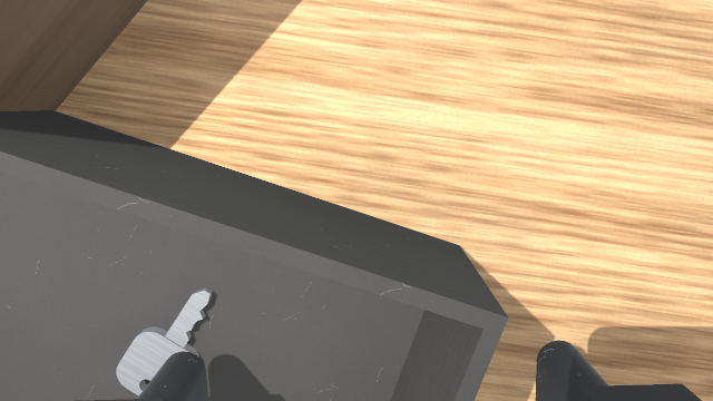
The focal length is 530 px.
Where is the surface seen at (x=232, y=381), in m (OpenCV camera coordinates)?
(-0.037, 0.054, 0.157)

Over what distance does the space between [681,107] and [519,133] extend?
0.144 ft

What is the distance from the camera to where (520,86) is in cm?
14.4

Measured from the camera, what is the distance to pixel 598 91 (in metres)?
0.14

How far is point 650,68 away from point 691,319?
7.4 centimetres

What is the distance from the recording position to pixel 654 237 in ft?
0.49

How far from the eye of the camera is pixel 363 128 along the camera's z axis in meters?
0.15

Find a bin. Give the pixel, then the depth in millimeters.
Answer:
[256,305], 153 millimeters

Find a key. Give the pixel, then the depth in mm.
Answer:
[160,344], 152 mm

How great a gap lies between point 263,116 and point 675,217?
0.391 feet

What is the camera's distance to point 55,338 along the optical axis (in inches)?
6.13

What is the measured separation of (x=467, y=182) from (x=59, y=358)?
0.426 ft

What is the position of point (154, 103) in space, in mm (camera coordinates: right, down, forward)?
(-56, -27, 146)

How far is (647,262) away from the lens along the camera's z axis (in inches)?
5.99

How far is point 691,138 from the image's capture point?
0.15 metres

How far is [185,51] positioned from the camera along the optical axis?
0.470 feet
